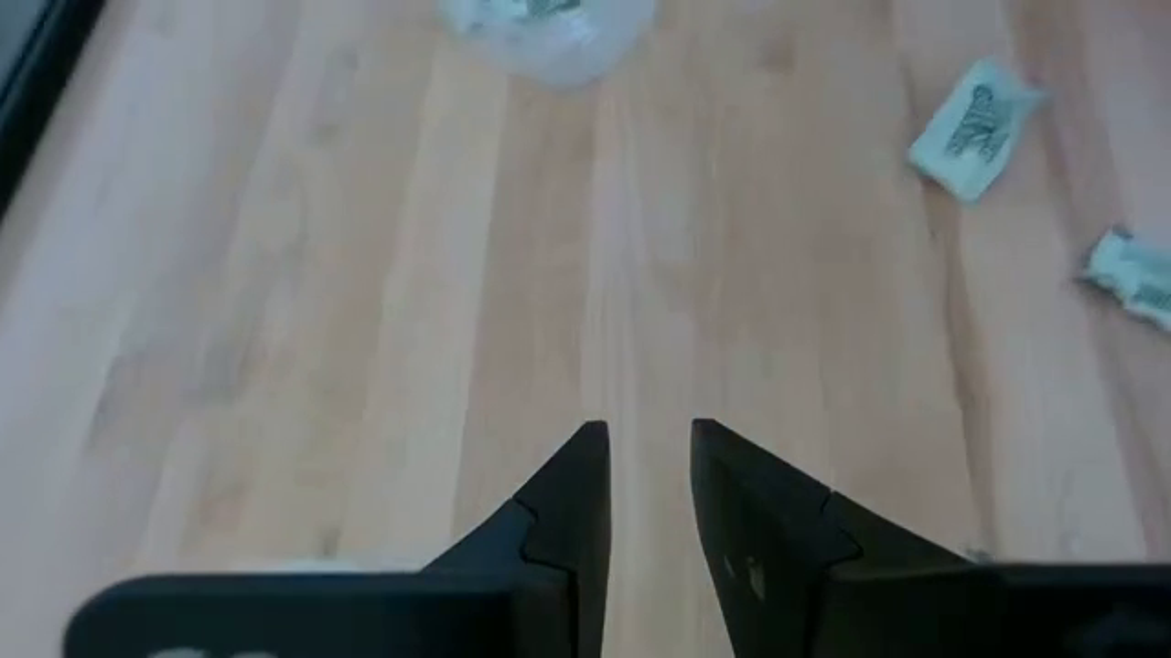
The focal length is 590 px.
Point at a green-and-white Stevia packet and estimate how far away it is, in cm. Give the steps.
Position in the image: (961, 152)
Edge pixels: (941, 181), (1014, 78)
Size in the image = √((1014 - 941)² + (181 - 78)²) = 126 px
Physical size ≈ 5.3 cm
Distance = focal length · physical size / size in the image = 590 · 5.3 / 126 = 24.8 cm
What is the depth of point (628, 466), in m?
0.221
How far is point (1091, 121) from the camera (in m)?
0.236
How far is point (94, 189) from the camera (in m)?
0.332
